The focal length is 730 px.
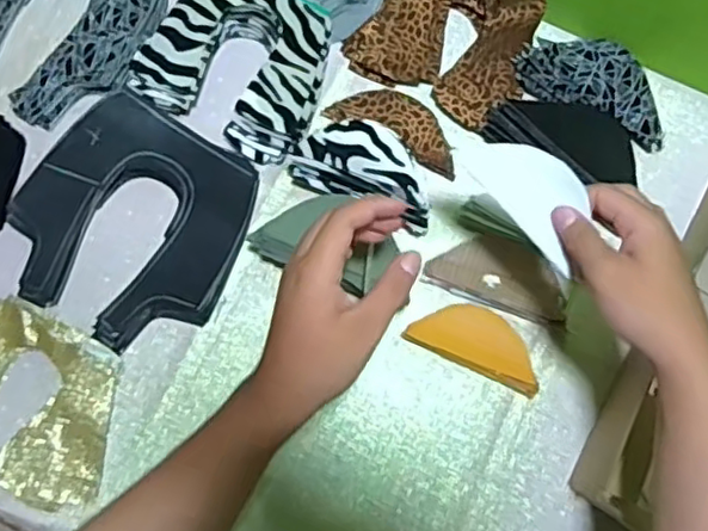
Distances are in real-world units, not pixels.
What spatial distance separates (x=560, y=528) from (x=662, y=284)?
27.0 cm

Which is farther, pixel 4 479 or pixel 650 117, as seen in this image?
pixel 650 117

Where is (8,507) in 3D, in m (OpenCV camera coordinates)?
(-0.265, 0.184, 0.578)

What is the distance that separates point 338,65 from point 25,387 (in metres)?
0.387

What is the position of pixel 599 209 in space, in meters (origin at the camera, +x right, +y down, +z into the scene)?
(0.147, -0.035, 0.439)

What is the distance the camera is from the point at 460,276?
2.039 ft

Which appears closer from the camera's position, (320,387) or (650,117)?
(320,387)

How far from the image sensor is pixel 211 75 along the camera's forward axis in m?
0.666

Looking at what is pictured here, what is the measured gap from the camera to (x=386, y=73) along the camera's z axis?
653mm

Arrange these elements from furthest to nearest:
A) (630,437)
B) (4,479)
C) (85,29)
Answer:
(85,29)
(4,479)
(630,437)

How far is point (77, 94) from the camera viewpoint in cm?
64.3

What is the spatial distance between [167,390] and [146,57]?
284mm

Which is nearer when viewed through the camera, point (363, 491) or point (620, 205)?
point (620, 205)

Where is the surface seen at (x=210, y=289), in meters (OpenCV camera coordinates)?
(-0.119, 0.018, 0.610)

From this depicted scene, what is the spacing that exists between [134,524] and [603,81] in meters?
0.521

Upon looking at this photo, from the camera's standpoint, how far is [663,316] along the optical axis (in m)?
0.404

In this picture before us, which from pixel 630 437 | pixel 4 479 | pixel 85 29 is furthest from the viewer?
pixel 85 29

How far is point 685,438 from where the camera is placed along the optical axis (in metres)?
0.389

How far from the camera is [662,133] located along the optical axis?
656 millimetres

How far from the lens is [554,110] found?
2.132 feet

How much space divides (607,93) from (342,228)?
0.360 meters

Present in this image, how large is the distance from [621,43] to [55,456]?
59.8cm

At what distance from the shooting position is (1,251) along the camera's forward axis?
67.5 cm
